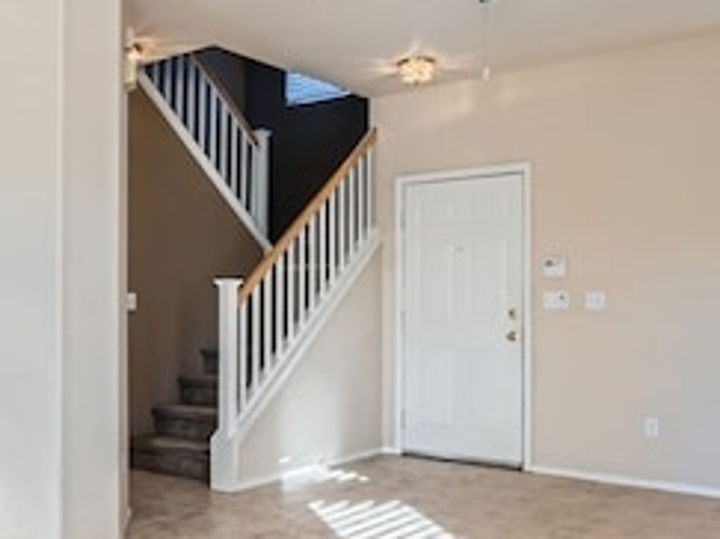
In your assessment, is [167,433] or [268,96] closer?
[167,433]

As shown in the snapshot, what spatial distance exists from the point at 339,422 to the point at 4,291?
9.87 feet

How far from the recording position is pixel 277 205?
7847 mm

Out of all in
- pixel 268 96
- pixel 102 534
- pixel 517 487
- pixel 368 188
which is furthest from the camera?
pixel 268 96

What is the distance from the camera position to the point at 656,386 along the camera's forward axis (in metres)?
5.73

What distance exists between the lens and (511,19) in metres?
5.10

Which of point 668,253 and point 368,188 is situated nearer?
point 668,253

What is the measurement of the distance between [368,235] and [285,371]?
4.81ft

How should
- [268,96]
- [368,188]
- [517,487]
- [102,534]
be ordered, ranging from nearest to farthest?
[102,534] < [517,487] < [368,188] < [268,96]

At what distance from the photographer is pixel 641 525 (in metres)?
4.79

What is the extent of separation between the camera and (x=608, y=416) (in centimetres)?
588

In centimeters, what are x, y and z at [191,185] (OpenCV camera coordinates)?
(-144, -70, 697)

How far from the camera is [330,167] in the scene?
786 cm

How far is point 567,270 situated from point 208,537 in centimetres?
313

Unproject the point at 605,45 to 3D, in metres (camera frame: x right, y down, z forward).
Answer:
(1.48, -1.39, 5.75)

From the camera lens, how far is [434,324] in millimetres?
6548

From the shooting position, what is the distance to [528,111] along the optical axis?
624cm

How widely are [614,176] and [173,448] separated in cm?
340

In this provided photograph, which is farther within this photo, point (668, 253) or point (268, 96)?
point (268, 96)

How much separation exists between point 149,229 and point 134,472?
1.96 m

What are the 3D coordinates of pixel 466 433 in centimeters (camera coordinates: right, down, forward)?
(73, 121, 637)

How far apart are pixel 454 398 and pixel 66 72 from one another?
3894 mm

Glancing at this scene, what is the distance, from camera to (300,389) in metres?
5.79
